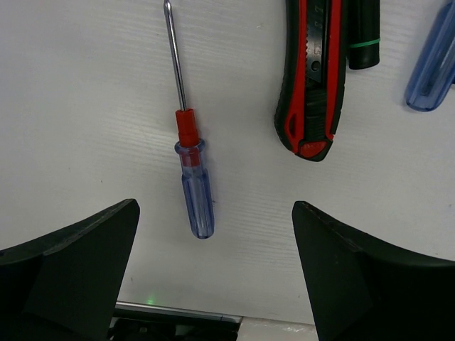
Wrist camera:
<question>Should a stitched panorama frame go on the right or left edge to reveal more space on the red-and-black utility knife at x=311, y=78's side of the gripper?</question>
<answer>Right.</answer>
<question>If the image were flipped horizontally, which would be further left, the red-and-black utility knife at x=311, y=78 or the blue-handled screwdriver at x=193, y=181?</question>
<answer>The red-and-black utility knife.</answer>
